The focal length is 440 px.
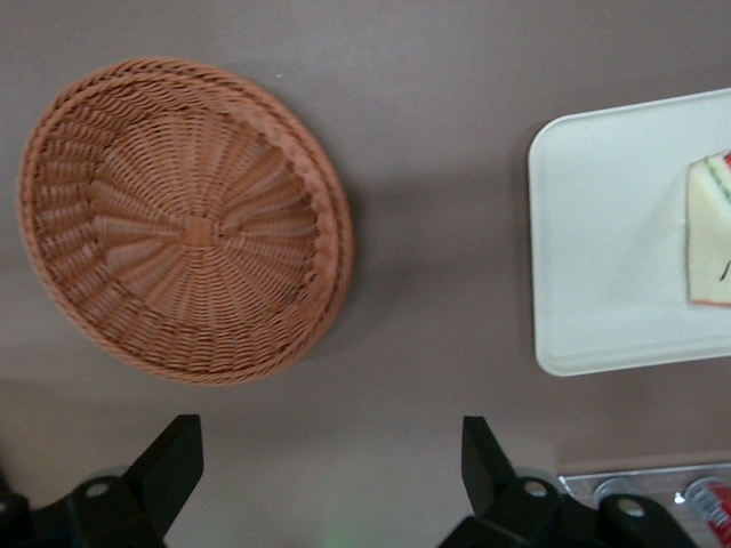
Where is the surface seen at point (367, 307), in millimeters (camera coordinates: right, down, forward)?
(-2, 29, 462)

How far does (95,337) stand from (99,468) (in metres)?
0.240

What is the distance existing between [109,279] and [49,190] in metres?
0.098

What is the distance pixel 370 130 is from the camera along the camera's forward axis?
1.306 ft

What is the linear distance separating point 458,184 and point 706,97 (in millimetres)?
220

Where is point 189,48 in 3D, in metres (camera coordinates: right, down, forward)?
(-0.154, -0.199, 0.378)

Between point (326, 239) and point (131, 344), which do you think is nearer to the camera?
point (326, 239)

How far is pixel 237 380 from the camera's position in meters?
0.434

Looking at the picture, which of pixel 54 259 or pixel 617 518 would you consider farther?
pixel 54 259

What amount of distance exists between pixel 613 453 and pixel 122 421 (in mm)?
587

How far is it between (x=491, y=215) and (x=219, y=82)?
26.2 cm

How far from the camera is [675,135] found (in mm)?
390

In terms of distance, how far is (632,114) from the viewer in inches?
15.16

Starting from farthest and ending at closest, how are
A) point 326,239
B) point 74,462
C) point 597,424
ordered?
point 74,462, point 597,424, point 326,239

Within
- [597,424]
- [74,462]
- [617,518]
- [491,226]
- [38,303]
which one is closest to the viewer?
[617,518]

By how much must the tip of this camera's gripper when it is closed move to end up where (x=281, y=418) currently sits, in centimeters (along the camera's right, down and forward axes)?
(-9.0, 11.0, 35.5)

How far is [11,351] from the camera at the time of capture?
496 millimetres

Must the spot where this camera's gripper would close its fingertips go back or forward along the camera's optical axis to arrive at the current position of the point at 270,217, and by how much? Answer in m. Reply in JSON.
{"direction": "forward", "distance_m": 0.252}

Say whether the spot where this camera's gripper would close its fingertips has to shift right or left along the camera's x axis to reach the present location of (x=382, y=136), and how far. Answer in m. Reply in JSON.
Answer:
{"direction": "right", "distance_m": 0.024}

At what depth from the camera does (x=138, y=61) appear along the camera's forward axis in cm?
33.0

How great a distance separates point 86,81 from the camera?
33.7 centimetres

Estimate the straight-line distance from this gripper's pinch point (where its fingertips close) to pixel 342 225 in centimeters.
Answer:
22.9

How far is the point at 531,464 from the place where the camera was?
0.532m

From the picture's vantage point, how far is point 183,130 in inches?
15.35

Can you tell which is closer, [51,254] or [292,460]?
[51,254]

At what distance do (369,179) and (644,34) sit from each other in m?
0.257

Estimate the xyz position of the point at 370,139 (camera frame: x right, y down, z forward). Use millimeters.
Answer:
(2, -127, 401)
